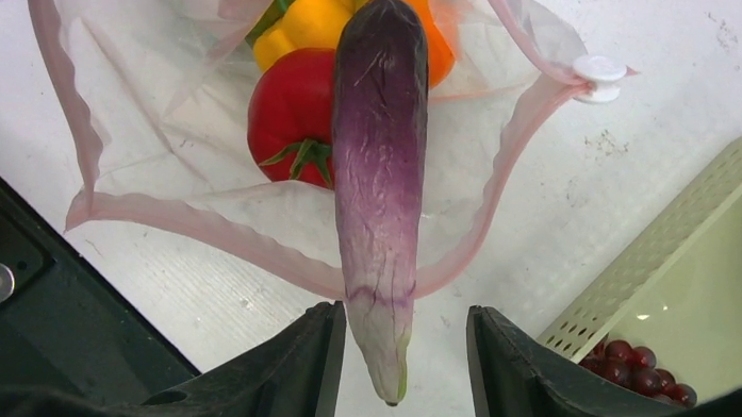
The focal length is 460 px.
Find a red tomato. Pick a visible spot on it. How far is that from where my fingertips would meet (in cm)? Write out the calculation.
Where the fingertips would meet: at (403, 311), depth ≈ 14.9 cm
Red tomato: at (289, 112), depth ≈ 22.7 cm
Ahead = object depth − fingertip depth = 22.7 − 14.9 = 7.8 cm
Right of the fingertips ≈ -5.8 cm
Down from the fingertips ≈ -8.8 cm
Total distance = √(ahead² + right² + down²) = √(7.8² + (-5.8)² + (-8.8)²) = 13.1 cm
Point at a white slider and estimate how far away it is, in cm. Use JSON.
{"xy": [596, 68], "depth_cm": 13.5}
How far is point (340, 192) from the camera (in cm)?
17.8
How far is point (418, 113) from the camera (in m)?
0.183
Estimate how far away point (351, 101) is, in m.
0.178
